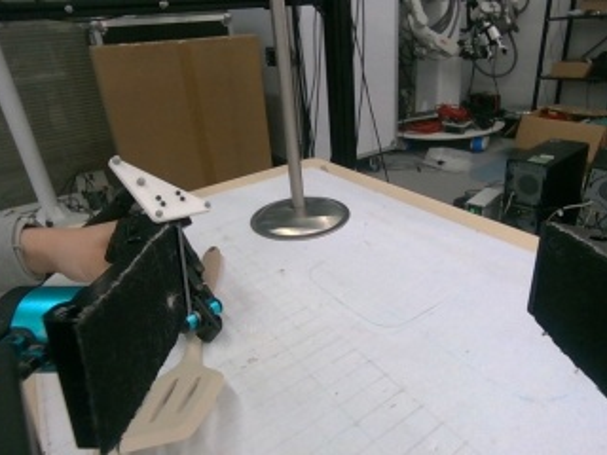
depth from camera for point x=490, y=38
Tell me briefly.
The camera is 9.9 ft from point x=490, y=38.

What's the range from the camera to point x=245, y=400? Tell me briefly.
The camera is 1.1 ft from point x=245, y=400.

I'd like the distance from the camera to point x=577, y=129. Tell me briefly.
7.6 ft.

